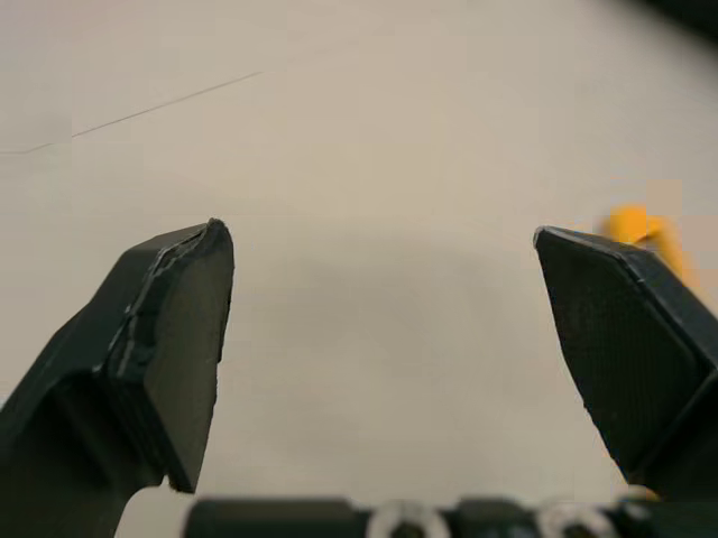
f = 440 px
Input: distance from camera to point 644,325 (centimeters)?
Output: Looks like 6.4 cm.
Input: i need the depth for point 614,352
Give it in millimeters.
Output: 71 mm from the camera.
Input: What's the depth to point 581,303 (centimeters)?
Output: Its depth is about 8.0 cm.
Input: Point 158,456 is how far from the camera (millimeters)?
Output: I'd estimate 63 mm.
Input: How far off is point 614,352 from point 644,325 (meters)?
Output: Looks like 0.009 m.
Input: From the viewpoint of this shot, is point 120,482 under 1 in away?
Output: No
